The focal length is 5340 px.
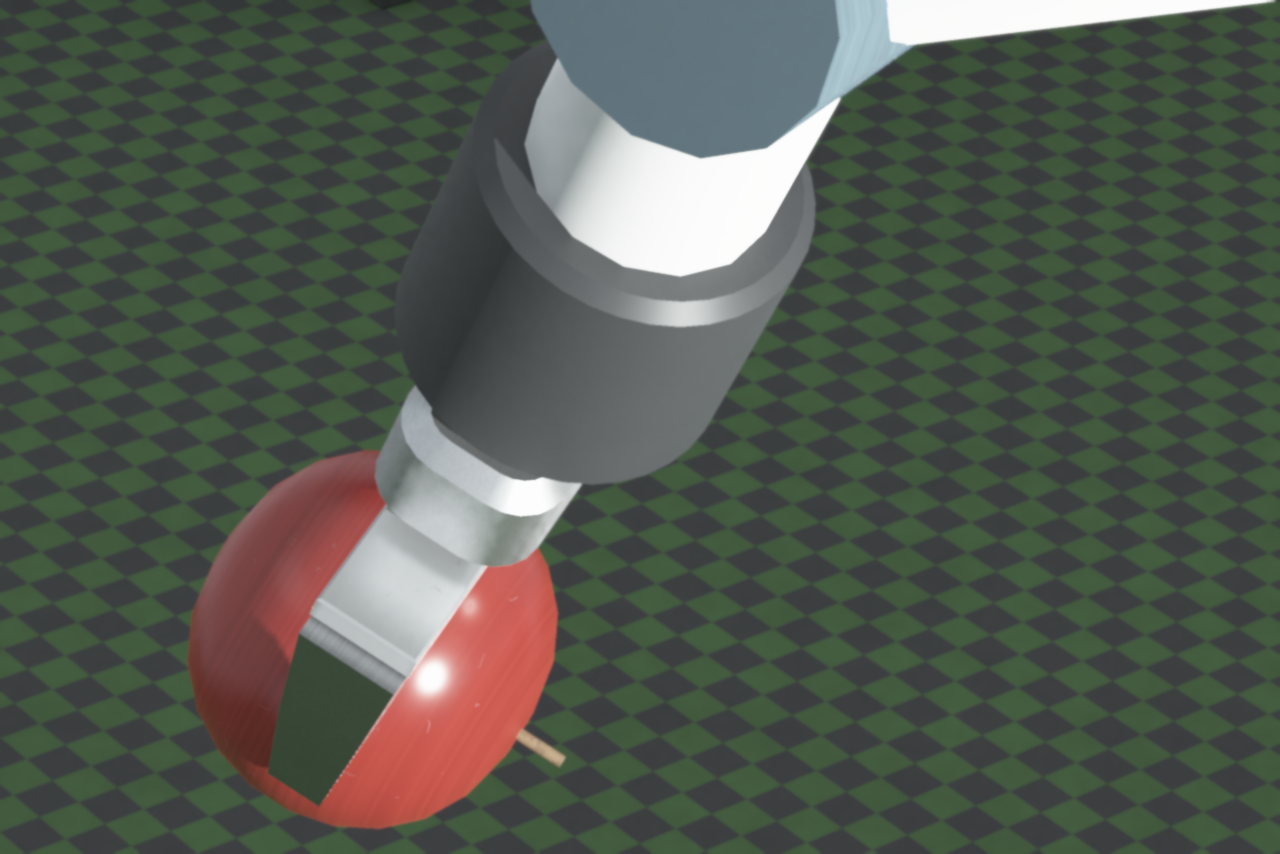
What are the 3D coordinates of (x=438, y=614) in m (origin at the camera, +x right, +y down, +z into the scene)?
(-0.036, 0.034, 0.955)

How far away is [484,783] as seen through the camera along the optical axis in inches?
117.10

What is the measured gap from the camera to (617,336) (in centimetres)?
90.4

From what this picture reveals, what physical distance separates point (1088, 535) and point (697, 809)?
399mm

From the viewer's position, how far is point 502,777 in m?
2.981

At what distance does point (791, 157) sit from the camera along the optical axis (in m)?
0.885

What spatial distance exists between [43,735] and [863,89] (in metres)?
1.001

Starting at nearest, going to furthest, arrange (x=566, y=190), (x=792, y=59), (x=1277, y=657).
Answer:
(x=792, y=59) < (x=566, y=190) < (x=1277, y=657)

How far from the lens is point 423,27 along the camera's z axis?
3805 mm

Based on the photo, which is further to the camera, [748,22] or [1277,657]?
[1277,657]

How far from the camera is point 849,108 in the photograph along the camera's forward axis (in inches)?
146.94

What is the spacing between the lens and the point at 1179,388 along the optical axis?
11.195 feet

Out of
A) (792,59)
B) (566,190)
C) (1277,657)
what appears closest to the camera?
(792,59)

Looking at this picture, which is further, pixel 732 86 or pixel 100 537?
pixel 100 537

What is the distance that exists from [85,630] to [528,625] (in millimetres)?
2079

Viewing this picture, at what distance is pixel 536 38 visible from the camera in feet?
12.467

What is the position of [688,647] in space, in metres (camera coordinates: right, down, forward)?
(0.028, 0.128, 3.110)

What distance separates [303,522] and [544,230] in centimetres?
14.2

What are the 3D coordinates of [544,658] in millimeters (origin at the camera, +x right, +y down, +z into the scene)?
(-19, 45, 1040)

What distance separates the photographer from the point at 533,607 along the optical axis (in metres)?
1.034

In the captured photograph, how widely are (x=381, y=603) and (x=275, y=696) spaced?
7.3 centimetres

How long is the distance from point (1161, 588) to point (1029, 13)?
2387 mm

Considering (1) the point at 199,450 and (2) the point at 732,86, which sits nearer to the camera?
(2) the point at 732,86
